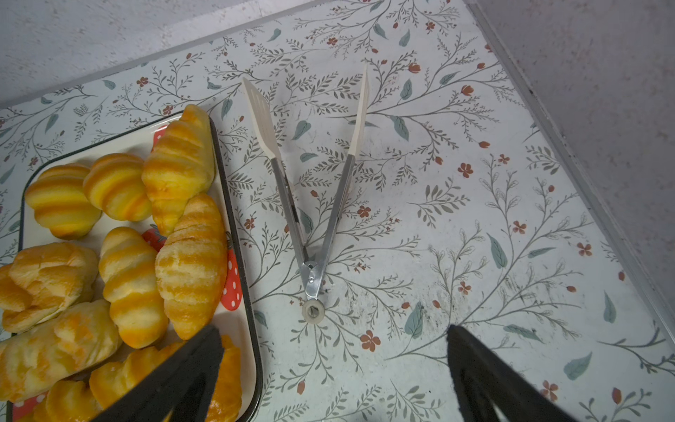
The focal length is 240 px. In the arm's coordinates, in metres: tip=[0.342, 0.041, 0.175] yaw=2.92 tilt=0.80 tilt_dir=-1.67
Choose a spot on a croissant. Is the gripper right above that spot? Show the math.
Croissant: pixel (179, 169)
Spot straight below the gripper: (353, 309)
Offset right in the picture: about -0.182 m
Offset up in the picture: about 0.137 m
Picture right, in the arm's axes = (cos(yaw), sin(yaw)) = (cos(2.92), sin(2.92)) = (-0.976, 0.220)
Picture up, in the arm's axes = (-sin(yaw), cos(yaw)) = (-0.220, -0.976)
Move = offset right * picture right + offset up * picture up = -0.182 * (-0.976, 0.220) + 0.137 * (-0.220, -0.976) = (0.147, -0.174) m
Target = tip + move = (0.342, 0.041) + (0.147, -0.174) = (0.489, -0.133) m
Distance to move = sqrt(0.147^2 + (-0.174)^2) = 0.228 m
Lined up (within 0.02 m)? 0.228 >= 0.02, so no
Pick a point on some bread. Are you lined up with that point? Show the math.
Bread: pixel (127, 255)
Spot straight below the gripper: (353, 309)
Offset right in the picture: about -0.238 m
Offset up in the picture: about 0.053 m
Picture right, in the arm's axes = (cos(yaw), sin(yaw)) = (cos(2.92), sin(2.92)) = (-0.976, 0.220)
Picture up, in the arm's axes = (-sin(yaw), cos(yaw)) = (-0.220, -0.976)
Move = offset right * picture right + offset up * picture up = -0.238 * (-0.976, 0.220) + 0.053 * (-0.220, -0.976) = (0.221, -0.104) m
Target = tip + move = (0.342, 0.041) + (0.221, -0.104) = (0.563, -0.063) m
Distance to move = sqrt(0.221^2 + (-0.104)^2) = 0.244 m
Lined up (within 0.02 m)? 0.244 >= 0.02, so no
